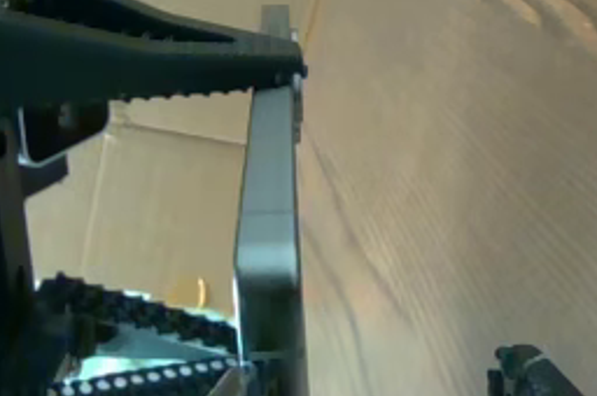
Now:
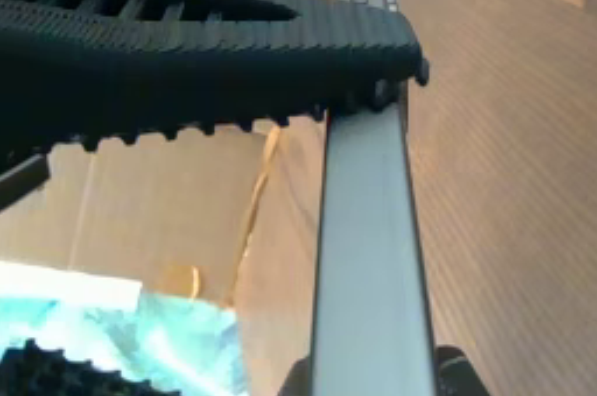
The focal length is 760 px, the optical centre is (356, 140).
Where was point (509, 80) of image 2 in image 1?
[479, 94]
